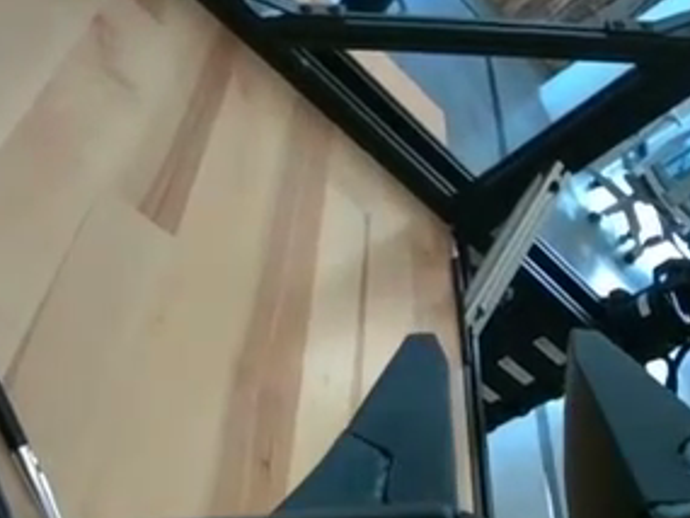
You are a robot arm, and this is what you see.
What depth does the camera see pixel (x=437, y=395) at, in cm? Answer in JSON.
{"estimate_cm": 8.5}
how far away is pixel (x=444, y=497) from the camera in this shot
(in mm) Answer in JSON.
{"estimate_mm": 63}
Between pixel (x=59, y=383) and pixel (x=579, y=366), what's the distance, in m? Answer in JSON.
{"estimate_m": 0.260}
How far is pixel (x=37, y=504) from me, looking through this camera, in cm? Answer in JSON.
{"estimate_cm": 27.8}
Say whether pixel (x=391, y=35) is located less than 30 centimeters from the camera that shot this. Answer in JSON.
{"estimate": false}
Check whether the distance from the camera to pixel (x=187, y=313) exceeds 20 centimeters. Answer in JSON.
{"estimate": true}
